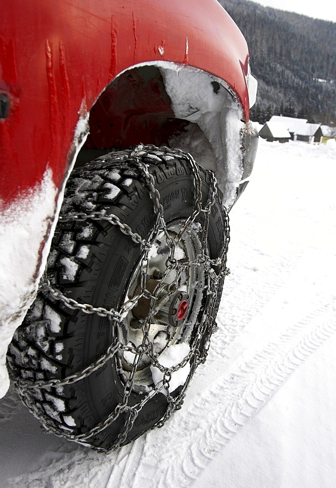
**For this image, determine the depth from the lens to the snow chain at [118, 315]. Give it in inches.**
The depth is 49.4in.

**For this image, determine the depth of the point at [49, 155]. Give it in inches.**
The depth is 41.5in.

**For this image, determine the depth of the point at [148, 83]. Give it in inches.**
The depth is 62.2in.

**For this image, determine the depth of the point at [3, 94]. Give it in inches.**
The depth is 38.9in.

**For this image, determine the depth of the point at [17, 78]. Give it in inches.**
The depth is 39.3in.

